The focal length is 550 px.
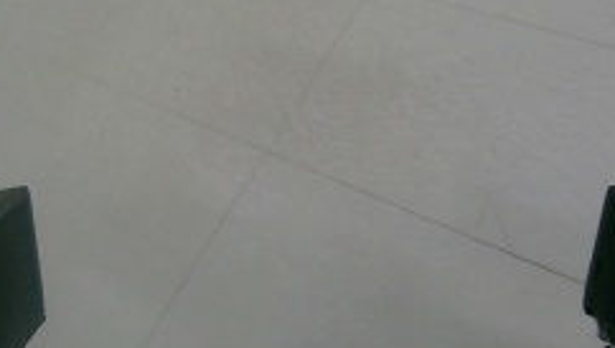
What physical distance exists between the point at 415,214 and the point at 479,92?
2.18 inches

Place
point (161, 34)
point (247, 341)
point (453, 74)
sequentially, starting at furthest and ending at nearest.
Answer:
point (161, 34)
point (453, 74)
point (247, 341)

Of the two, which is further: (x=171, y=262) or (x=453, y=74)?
(x=453, y=74)

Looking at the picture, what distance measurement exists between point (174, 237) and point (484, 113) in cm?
11.9

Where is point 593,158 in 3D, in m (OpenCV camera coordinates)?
(0.094, -0.005, 0.191)

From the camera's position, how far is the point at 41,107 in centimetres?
22.1

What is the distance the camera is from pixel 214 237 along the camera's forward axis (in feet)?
0.62

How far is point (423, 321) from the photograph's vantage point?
0.17 metres

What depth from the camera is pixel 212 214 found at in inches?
7.56

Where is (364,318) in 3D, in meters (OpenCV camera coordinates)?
(0.017, 0.044, 0.171)

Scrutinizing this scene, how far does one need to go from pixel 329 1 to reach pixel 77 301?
0.510ft

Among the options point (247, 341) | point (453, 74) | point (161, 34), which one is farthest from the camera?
point (161, 34)

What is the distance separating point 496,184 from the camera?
0.622ft

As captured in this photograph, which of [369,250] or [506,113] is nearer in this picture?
[369,250]

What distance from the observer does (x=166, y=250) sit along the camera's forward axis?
0.19 meters

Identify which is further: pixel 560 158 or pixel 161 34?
pixel 161 34

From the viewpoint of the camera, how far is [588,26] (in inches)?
8.60

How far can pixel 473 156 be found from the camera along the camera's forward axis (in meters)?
0.20

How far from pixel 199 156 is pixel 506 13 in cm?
13.3

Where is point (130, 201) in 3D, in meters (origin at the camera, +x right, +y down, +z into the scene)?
(-0.065, 0.010, 0.197)

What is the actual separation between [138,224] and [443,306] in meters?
0.10

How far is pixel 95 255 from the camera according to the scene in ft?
0.62

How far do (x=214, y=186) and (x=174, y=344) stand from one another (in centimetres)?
5.6
